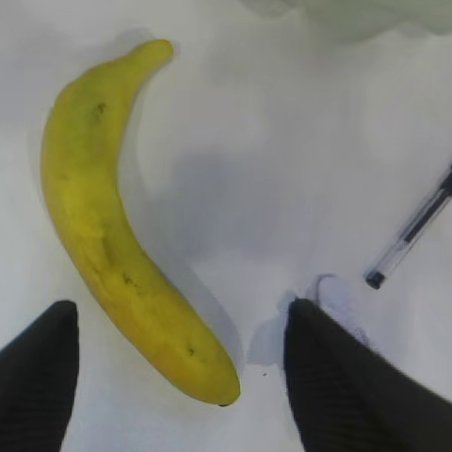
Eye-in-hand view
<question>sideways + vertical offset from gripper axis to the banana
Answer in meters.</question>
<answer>Roughly 0.044 metres to the left and 0.032 metres up.</answer>
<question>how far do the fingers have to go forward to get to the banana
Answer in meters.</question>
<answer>About 0.108 metres, forward only.</answer>
